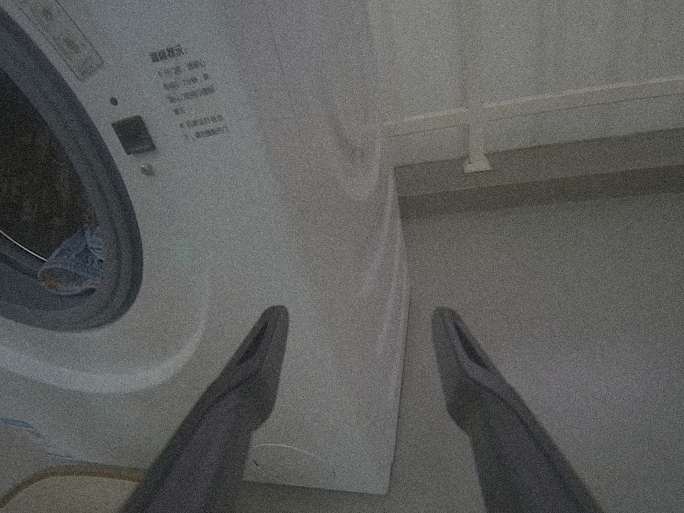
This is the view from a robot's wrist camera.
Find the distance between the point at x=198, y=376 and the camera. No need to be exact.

340 mm.

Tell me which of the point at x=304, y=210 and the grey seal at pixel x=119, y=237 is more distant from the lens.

The grey seal at pixel x=119, y=237.

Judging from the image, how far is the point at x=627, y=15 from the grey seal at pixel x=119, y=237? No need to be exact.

1166 mm.

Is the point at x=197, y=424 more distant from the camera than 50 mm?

Yep.

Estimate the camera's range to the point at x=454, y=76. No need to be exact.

1002 mm.

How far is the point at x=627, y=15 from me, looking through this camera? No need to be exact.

863 mm.

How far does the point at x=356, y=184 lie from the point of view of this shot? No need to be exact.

380 mm.

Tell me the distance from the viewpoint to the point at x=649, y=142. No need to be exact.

983 mm.

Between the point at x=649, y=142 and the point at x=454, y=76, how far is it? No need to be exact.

565 mm.

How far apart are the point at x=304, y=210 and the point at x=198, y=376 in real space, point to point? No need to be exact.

204 mm.

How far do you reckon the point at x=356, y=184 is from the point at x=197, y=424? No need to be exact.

333 mm.

